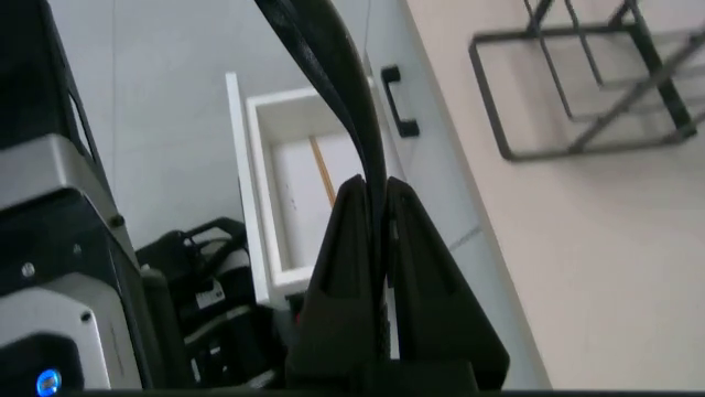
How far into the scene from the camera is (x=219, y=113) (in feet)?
4.021

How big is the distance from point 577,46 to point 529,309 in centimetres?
24.1

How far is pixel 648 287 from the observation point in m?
0.251

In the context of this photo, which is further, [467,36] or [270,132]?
[270,132]

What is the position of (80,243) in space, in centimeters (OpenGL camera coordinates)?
(-22.2, -3.6, -29.5)

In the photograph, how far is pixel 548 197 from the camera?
0.890 ft

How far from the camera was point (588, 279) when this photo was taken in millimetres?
251

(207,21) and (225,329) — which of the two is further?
(207,21)

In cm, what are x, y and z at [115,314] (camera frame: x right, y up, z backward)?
(-18.7, -9.2, -28.4)

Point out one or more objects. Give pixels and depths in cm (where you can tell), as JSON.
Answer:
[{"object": "drawer", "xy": [289, 259]}, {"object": "black spoon handle", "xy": [336, 77]}, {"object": "chopstick", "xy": [323, 170], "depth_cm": 73.1}]

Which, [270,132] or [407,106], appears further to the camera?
[270,132]

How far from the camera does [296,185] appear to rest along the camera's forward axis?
725 mm

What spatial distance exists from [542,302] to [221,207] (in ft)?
3.362

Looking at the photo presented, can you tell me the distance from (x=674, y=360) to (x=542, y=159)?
15.9 centimetres

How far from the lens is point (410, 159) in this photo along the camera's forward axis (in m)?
0.482

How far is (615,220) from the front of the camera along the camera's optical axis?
26.7cm

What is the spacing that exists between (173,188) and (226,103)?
0.339 meters

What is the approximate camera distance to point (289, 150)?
749 mm
